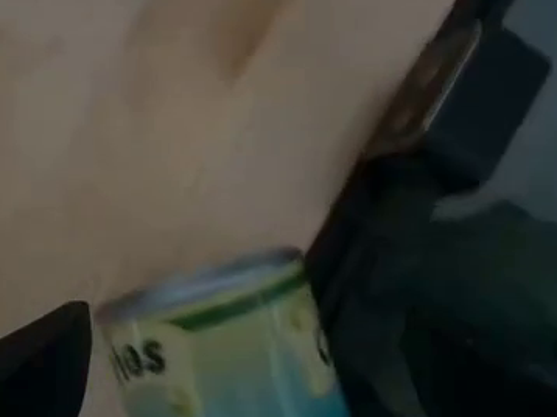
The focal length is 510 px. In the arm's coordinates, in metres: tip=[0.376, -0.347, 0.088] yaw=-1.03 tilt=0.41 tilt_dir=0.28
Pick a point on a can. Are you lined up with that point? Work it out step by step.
Can: at (213, 335)
Where the gripper would land: (231, 314)
Offset right in the image ~ -0.006 m
Offset up in the image ~ -0.006 m
Image right, in the arm's axes = (cos(yaw), sin(yaw)) = (cos(-1.03), sin(-1.03)) = (0.515, -0.857)
Image up, in the arm's axes = (-sin(yaw), cos(yaw)) = (0.857, 0.515)
Move = offset right * image right + offset up * image up = -0.006 * (0.515, -0.857) + (-0.006) * (0.857, 0.515) = (-0.008, 0.002) m
New position = tip + move = (0.376, -0.347) + (-0.008, 0.002) = (0.368, -0.345) m
Length of the move = sqrt((-0.008)**2 + 0.002**2) = 0.008 m
Lined up (within 0.02 m)? 0.008 < 0.02, so yes
